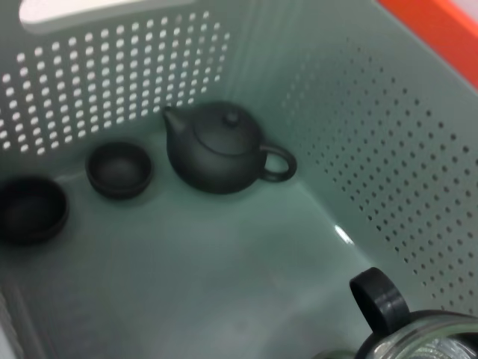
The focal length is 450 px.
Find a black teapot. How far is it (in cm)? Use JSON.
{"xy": [218, 151], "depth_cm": 33.2}
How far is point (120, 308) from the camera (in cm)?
29.8
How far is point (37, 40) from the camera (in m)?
0.25
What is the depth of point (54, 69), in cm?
26.8
